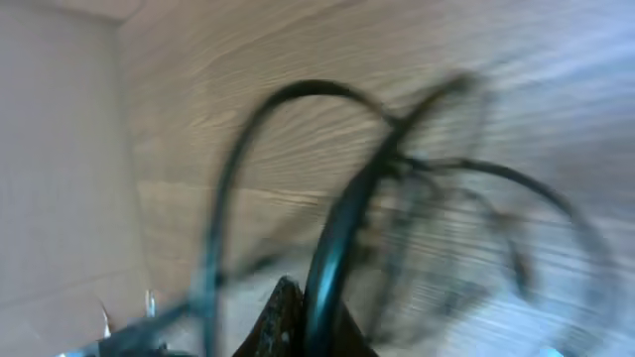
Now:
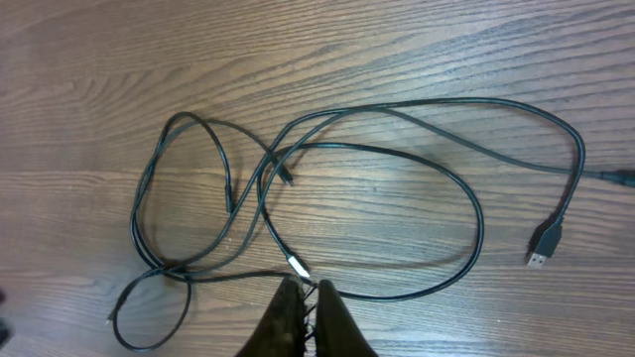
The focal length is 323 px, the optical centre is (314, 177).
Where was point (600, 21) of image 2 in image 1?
out of view
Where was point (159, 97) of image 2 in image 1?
[307, 122]
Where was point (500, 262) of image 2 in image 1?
out of view
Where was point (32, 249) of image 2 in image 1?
[204, 249]
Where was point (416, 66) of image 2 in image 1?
out of view
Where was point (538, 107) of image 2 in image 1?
out of view
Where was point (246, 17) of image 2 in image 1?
[399, 33]
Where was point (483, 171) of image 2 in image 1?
out of view
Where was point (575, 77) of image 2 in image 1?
out of view
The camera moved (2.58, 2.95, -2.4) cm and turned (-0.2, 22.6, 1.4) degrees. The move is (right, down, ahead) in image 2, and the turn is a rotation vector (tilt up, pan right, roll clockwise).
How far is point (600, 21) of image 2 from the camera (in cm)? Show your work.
Match in image 1: out of view, so can't triangulate
Depth ~ 23.9 cm
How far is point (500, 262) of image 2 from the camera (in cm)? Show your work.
Match in image 1: out of view, so can't triangulate
Depth ~ 28.5 cm
